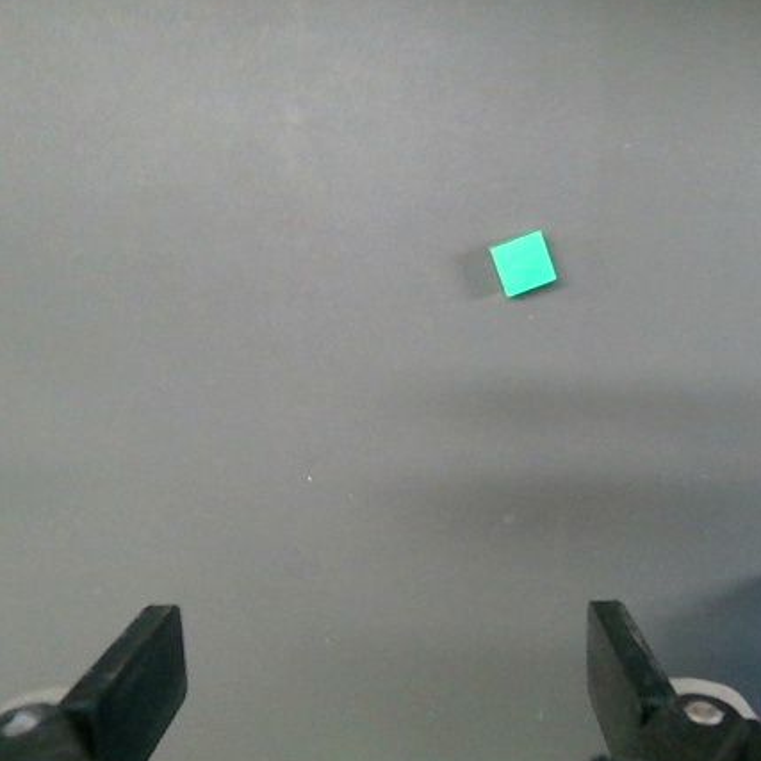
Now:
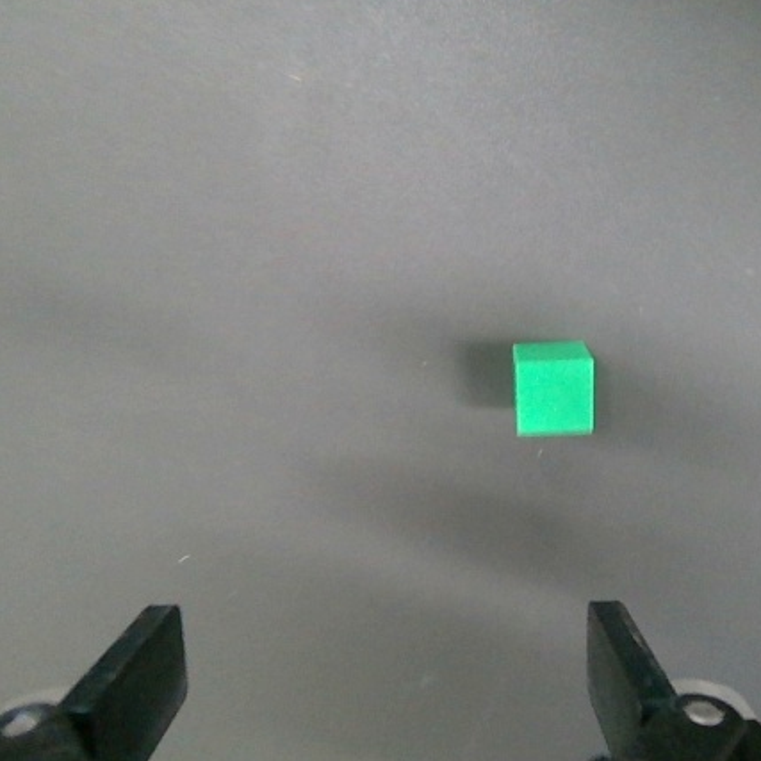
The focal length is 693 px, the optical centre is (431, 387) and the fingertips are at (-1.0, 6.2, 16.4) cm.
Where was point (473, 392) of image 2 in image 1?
[466, 290]
